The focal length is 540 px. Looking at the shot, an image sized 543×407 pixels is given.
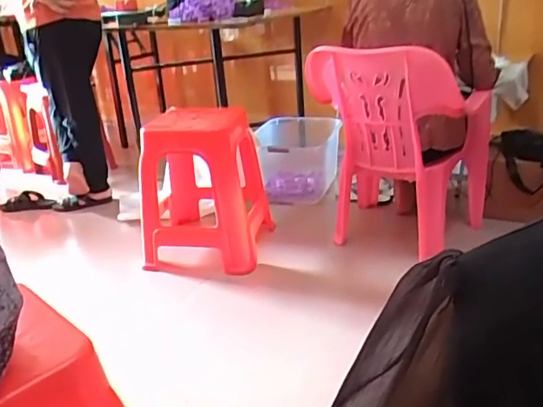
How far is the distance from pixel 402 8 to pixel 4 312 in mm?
1413

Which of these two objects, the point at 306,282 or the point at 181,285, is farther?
the point at 181,285

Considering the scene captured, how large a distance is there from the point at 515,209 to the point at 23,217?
185.1 cm

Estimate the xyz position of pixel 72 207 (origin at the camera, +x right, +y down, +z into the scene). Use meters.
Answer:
(-0.815, 0.016, 2.226)

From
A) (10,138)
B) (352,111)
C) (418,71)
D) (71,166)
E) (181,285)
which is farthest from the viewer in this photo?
(10,138)

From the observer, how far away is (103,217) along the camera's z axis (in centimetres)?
212.7

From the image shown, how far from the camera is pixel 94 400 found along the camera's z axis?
2.338 feet

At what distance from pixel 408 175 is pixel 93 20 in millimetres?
1703

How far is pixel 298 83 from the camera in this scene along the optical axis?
282.6 cm

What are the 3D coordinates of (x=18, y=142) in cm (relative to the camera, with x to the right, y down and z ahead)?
(-125.3, -30.4, 269.1)

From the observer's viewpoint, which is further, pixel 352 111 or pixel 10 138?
pixel 10 138

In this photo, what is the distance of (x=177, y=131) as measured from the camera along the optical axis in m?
1.614

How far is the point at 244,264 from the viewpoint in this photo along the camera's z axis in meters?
1.723

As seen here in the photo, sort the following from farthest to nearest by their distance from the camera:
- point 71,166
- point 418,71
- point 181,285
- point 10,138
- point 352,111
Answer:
point 10,138, point 71,166, point 181,285, point 352,111, point 418,71

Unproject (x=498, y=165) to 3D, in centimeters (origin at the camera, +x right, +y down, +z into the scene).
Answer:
(77.6, -13.0, 185.8)

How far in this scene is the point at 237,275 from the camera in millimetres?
1698

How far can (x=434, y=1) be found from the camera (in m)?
1.566

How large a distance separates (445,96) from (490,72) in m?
0.219

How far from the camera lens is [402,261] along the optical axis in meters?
1.763

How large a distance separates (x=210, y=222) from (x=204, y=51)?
3.751ft

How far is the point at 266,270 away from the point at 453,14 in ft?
3.154

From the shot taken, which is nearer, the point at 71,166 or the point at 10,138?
the point at 71,166

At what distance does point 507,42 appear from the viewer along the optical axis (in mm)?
2137
